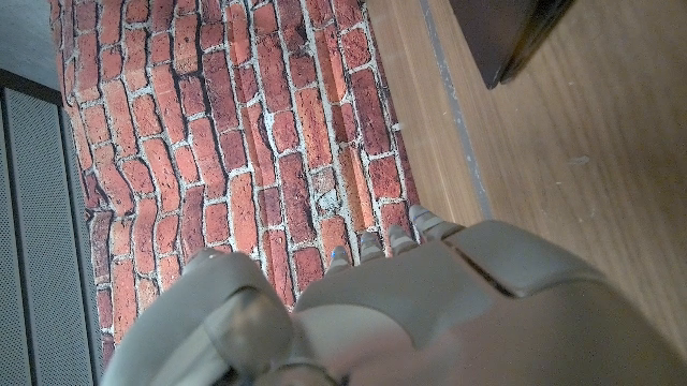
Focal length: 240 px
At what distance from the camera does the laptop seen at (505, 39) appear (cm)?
13.1 centimeters.
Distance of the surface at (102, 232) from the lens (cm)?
63.5 centimeters.
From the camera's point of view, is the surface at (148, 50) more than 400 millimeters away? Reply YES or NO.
YES.
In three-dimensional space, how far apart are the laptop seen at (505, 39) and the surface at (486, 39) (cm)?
2.1 centimeters.
